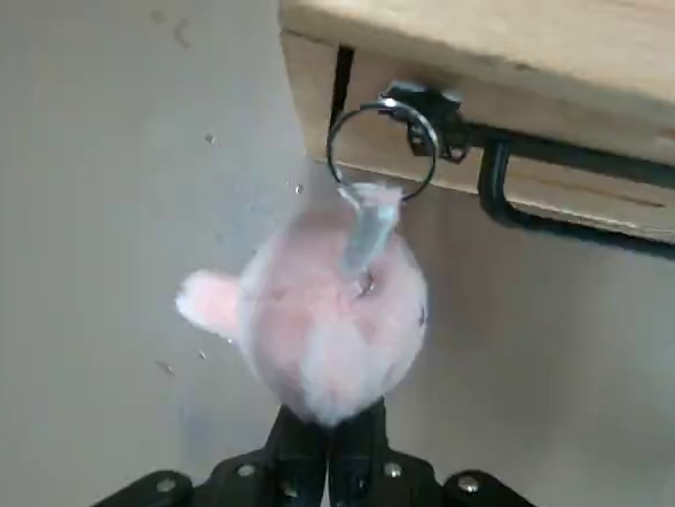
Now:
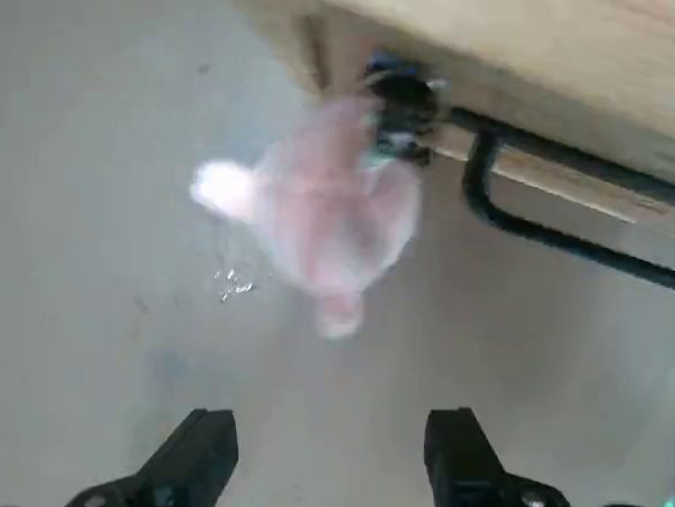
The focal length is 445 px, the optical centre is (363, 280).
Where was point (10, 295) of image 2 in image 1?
[34, 374]
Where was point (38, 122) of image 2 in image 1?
[56, 203]
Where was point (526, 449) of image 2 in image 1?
[565, 468]
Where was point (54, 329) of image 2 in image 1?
[78, 404]
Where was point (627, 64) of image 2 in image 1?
[624, 45]
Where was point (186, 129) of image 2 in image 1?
[195, 192]
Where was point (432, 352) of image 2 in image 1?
[456, 380]
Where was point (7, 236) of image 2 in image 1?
[29, 316]
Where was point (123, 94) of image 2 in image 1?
[133, 168]
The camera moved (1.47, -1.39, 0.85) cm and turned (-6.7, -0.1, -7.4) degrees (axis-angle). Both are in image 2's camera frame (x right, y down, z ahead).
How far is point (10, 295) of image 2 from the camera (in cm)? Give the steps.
Match in image 1: (34, 374)
Lens distortion: small
Without the rotation = (34, 374) rotated by (6.7, 0.1, 7.4) degrees = (33, 279)
Shift in x = 33 - 10 = 23 px
Pixels from centre = 33 - 363 = -330 px
Depth = (focal length * move right - pixels from centre * move ahead) / shift = (445 * 1.47 - (-330) * 0.85) / 23 = (654.15 - (-280.5)) / 23 = 934.65 / 23 = 40.6 cm
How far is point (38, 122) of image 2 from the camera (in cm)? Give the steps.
Match in image 1: (56, 203)
Lens distortion: small
Without the rotation = (56, 203) rotated by (6.7, 0.1, 7.4) degrees = (63, 108)
Shift in x = 63 - 38 = 25 px
Pixels from centre = 63 - 363 = -300 px
Depth = (focal length * move right - pixels from centre * move ahead) / shift = (445 * 1.47 - (-300) * 0.85) / 25 = (654.15 - (-255)) / 25 = 909.15 / 25 = 36.4 cm
